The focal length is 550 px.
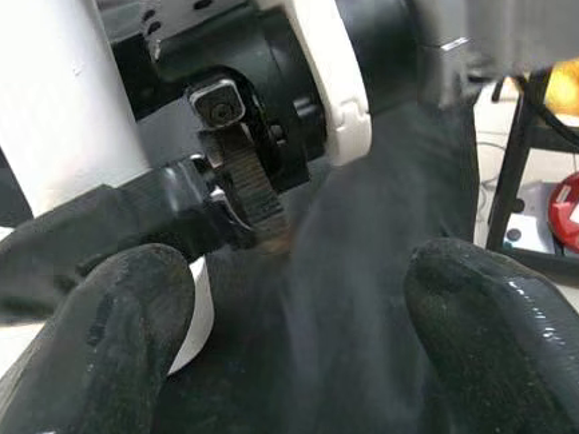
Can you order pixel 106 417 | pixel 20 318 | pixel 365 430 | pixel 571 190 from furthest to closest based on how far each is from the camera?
pixel 571 190
pixel 365 430
pixel 20 318
pixel 106 417

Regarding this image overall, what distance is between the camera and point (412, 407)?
0.577ft

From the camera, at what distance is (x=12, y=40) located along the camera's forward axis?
0.11 metres

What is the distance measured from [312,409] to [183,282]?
0.10 m

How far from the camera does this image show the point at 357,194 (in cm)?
25.6

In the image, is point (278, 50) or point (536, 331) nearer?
point (536, 331)

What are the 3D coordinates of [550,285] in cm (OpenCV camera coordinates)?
(3.5, 0.9, 7.6)

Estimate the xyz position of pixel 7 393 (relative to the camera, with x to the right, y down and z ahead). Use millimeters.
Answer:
(-32, 20, 59)

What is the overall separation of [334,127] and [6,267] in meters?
0.08

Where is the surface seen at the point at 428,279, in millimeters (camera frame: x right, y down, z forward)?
(23, 11, 93)

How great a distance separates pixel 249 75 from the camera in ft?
0.41

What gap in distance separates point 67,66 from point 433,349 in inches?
3.78

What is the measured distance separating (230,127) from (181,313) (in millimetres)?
50

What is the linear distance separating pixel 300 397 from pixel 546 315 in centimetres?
12.7

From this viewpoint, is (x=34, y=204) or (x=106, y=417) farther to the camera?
(x=34, y=204)

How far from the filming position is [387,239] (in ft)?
0.77

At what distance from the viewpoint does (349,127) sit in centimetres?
13.1

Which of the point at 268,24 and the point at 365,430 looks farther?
the point at 365,430

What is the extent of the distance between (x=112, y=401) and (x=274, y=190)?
0.286ft

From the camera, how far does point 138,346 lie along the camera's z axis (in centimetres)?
7.1

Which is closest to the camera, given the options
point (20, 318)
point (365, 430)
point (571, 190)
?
point (20, 318)

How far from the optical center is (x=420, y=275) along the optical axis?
96 millimetres

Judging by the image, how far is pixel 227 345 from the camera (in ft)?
0.66
